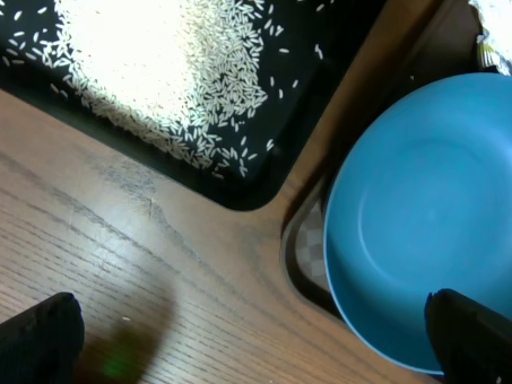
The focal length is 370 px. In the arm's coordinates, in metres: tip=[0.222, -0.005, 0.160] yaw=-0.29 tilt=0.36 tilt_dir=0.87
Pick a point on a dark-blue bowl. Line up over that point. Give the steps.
Dark-blue bowl: pixel (468, 208)
Spot straight below the gripper: (217, 208)
Error right in the picture: about 0.196 m
Error up in the picture: about -0.009 m
Picture right, in the arm's axes = (cos(yaw), sin(yaw)) = (cos(-0.29), sin(-0.29)) = (0.958, -0.286)
Picture up, in the arm's axes = (-sin(yaw), cos(yaw)) = (0.286, 0.958)
Move = error right * picture right + error up * picture up = 0.196 * (0.958, -0.286) + (-0.009) * (0.286, 0.958) = (0.185, -0.065) m
Goal = tip + move = (0.222, -0.005) + (0.185, -0.065) = (0.407, -0.070) m
Length of the move = sqrt(0.185^2 + (-0.065)^2) = 0.196 m
Lined up already (within 0.02 m)? 0.196 >= 0.02, so no
